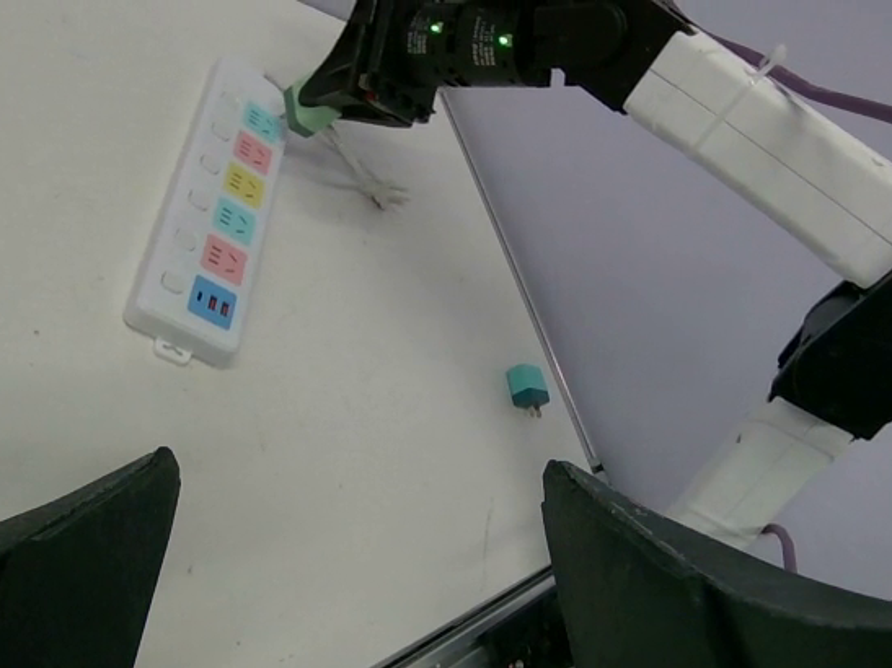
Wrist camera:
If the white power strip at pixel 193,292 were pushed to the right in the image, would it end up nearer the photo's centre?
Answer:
yes
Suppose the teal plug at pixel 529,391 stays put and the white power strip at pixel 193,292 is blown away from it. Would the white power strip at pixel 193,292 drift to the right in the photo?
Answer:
no
